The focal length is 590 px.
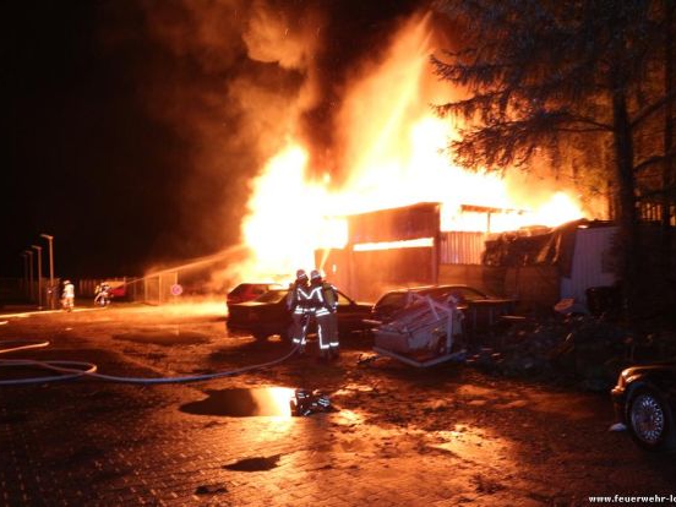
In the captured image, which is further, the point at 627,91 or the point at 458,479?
the point at 627,91

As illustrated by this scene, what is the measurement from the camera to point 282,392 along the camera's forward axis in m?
8.35

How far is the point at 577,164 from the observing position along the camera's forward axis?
13.4 meters

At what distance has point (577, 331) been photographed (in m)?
9.41

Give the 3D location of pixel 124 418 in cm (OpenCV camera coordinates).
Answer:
(-253, 195, 702)

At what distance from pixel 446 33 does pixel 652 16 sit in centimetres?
1626

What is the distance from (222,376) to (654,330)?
23.7 feet

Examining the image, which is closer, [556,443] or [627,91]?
[556,443]

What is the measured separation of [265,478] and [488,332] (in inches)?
307

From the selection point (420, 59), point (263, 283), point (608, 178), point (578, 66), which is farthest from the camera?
point (420, 59)

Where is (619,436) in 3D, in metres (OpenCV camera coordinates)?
(2.75, 1.79, 5.75)

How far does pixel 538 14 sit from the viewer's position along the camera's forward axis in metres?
9.71

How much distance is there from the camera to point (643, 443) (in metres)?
5.26

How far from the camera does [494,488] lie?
4.54 meters

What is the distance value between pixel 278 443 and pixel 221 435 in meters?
0.73

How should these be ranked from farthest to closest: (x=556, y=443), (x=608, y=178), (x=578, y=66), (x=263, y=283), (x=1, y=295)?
(x=1, y=295), (x=263, y=283), (x=608, y=178), (x=578, y=66), (x=556, y=443)

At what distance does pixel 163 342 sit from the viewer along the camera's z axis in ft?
47.6

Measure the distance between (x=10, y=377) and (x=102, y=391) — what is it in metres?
2.30

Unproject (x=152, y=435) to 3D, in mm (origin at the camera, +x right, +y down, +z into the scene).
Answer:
(-1948, 1911, 6236)

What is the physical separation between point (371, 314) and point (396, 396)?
4582 mm

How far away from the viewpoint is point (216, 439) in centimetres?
605

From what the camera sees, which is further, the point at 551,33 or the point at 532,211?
the point at 532,211

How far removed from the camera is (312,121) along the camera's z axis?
103 feet
